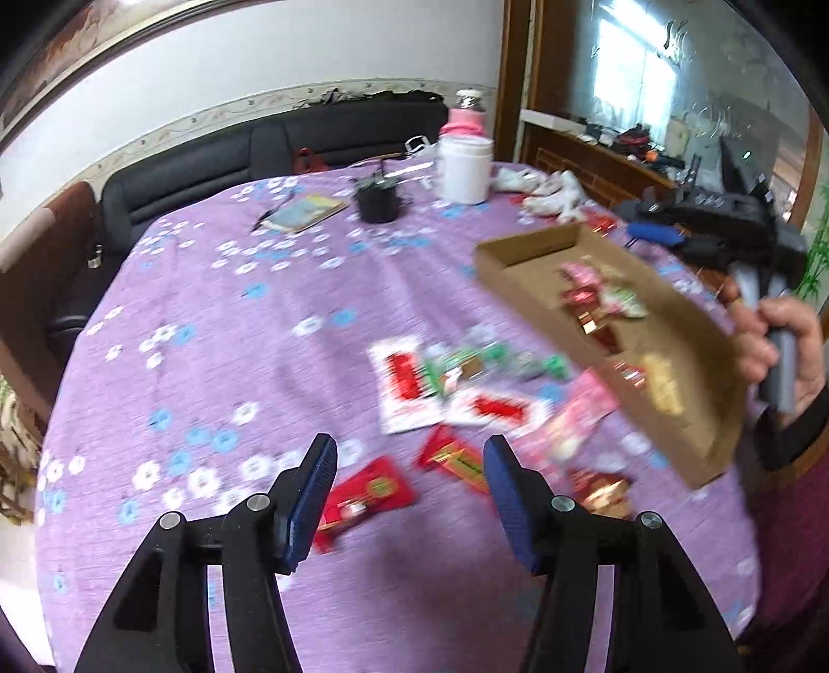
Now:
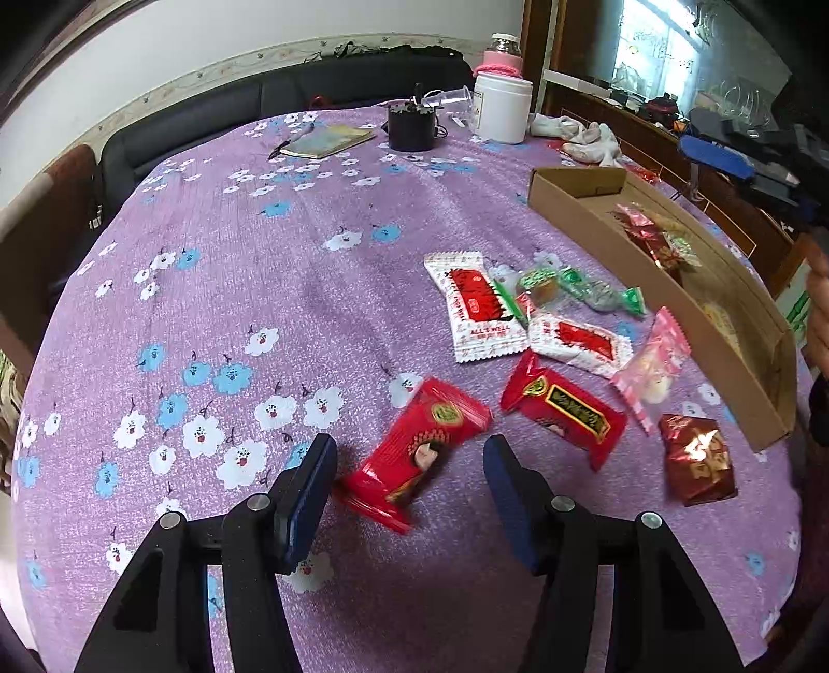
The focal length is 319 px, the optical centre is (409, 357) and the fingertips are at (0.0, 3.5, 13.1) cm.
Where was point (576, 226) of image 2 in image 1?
[512, 297]
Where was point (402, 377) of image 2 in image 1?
[346, 444]
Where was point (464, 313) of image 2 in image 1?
[396, 393]
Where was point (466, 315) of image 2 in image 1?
[397, 394]
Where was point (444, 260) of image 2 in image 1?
[387, 345]
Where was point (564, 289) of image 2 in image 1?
[486, 364]
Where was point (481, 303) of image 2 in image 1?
[410, 384]
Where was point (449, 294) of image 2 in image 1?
[386, 376]
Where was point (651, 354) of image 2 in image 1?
[563, 416]
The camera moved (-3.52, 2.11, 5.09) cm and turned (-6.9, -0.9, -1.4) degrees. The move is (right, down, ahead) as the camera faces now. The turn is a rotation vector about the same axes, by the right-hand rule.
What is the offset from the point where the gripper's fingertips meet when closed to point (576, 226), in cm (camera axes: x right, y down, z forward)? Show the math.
Same point in image 1: (512, 297)
Lens distortion: too large to triangulate
Depth ≈ 22.0 cm
Right of the camera ≈ 13.7 cm
Down from the camera ≈ -10.8 cm
From the fingertips = (right, down, depth) - fingertips = (13.7, -10.8, 22.0) - (0.0, 3.5, 13.1) = (13.7, -14.3, 8.9) cm
Between the fingers? no
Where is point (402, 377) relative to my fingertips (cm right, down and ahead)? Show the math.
Same point in image 1: (346, 444)
Lens distortion: small
Without the rotation = (346, 444) rotated by (6.9, 0.9, 1.4) degrees = (351, 402)
Shift in x = 351 - 402 = -51 px
Pixels from centre = 351 - 409 = -58 px
Depth = (focal length × move right - pixels from centre × move ahead) / shift = (319 × (-3.52) - (-58) × 5.09) / (-51) = (-1122.88 - (-295.22)) / (-51) = -827.66 / (-51) = 16.2 cm
Right of the camera = (x - centre x) × depth / focal length = (402 - 409) × 16.2 / 319 = -0.4 cm
Down from the camera = (y - centre y) × depth / focal length = (377 - 357) × 16.2 / 319 = 1.0 cm
From the fingertips = (right, down, depth) - fingertips = (-0.4, 1.0, 16.2) - (0.0, 3.5, 13.1) = (-0.4, -2.5, 3.1) cm
Between the fingers? no
